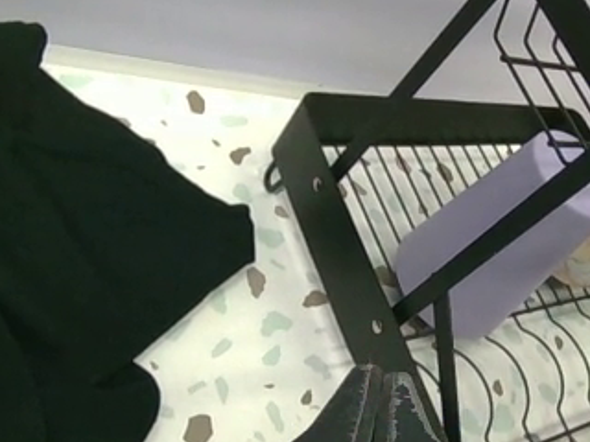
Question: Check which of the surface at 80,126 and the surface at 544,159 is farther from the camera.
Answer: the surface at 80,126

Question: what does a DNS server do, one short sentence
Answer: It translates domain names into IP addresses.

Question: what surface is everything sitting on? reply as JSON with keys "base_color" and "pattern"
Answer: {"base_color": "white", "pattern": "terrazzo-style brown and pale green specks"}

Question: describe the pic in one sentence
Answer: A black metal wire rack with a pale lavender object in it stands on a white speckled surface, with a black cloth-like item to the left and a dark gripper tip at the bottom edge.

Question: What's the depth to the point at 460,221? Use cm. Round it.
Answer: approximately 42 centimetres

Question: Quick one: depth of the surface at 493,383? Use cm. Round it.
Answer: approximately 48 centimetres

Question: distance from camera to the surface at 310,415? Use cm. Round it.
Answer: approximately 41 centimetres

